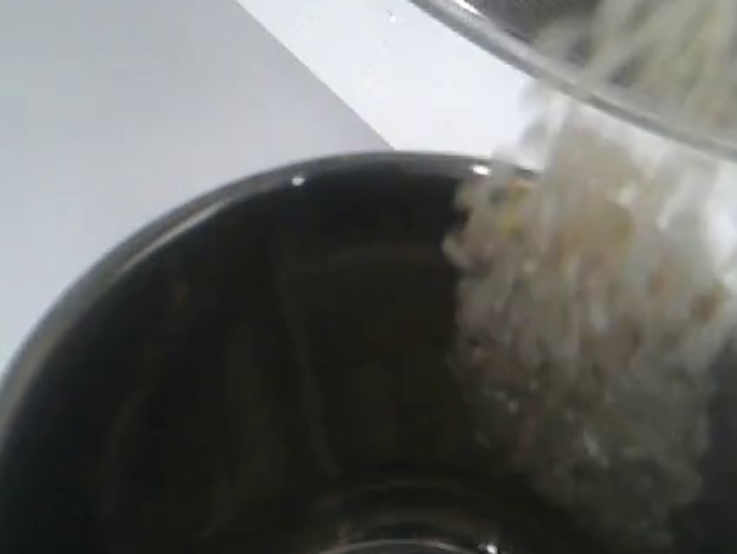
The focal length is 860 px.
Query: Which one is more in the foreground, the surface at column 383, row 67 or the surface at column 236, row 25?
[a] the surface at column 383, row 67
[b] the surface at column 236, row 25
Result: [a]
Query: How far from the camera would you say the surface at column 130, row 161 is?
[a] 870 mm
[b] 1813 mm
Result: [a]
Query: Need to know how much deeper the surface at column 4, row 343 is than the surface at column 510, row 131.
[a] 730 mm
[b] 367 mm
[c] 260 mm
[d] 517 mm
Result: [d]
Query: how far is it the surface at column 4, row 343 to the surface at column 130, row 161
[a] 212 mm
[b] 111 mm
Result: [a]
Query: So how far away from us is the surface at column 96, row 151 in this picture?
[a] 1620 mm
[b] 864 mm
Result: [b]
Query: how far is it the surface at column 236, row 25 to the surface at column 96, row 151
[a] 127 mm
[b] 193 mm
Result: [b]
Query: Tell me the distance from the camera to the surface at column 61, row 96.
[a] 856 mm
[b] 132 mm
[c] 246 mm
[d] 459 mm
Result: [a]
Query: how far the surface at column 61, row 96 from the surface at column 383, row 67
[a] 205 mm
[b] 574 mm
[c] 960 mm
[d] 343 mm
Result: [b]
